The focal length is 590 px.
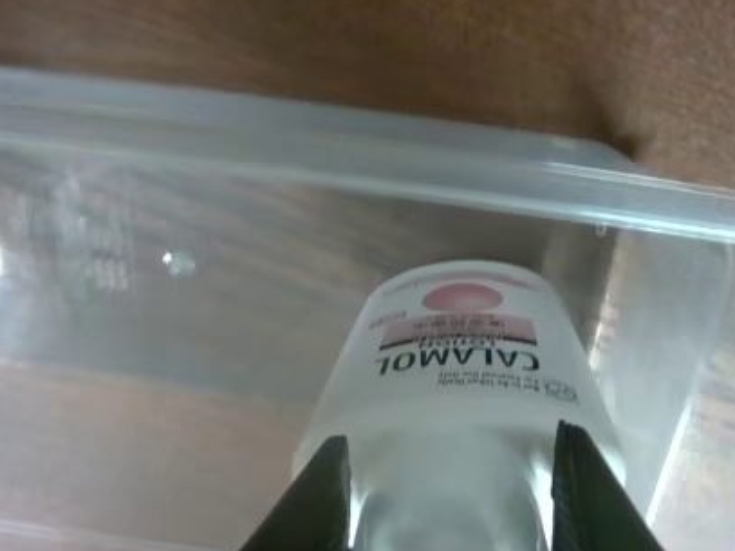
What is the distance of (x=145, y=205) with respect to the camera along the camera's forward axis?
8.17 inches

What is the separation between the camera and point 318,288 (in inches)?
8.30

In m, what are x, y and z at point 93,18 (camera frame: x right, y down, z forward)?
(-0.084, -0.079, 0.185)

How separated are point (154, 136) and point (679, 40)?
16.7 centimetres

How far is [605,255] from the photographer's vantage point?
19.0 cm

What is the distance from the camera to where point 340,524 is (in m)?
0.09

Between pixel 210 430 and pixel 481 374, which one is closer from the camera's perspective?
pixel 481 374

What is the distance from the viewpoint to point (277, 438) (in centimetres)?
24.1

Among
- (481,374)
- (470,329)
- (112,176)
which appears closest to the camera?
(481,374)

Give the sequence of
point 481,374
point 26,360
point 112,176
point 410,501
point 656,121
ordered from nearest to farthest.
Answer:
point 410,501, point 481,374, point 656,121, point 112,176, point 26,360

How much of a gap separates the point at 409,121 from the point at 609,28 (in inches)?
2.58

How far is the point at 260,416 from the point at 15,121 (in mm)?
135

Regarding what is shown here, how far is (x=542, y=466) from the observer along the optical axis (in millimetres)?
94

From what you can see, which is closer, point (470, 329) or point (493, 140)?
point (470, 329)

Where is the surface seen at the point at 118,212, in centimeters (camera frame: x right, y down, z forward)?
(-8.5, -2.2, 21.0)

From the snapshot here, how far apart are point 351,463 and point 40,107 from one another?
0.17 metres

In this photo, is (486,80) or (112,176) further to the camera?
(112,176)

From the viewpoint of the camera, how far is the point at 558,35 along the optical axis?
166 mm

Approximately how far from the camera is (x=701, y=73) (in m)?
0.16

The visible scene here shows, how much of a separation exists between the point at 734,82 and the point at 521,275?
3.39 inches

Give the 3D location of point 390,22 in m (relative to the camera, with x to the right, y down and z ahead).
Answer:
(0.007, -0.075, 0.172)

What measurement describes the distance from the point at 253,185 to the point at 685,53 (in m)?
0.14

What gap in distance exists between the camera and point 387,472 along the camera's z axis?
3.61 inches
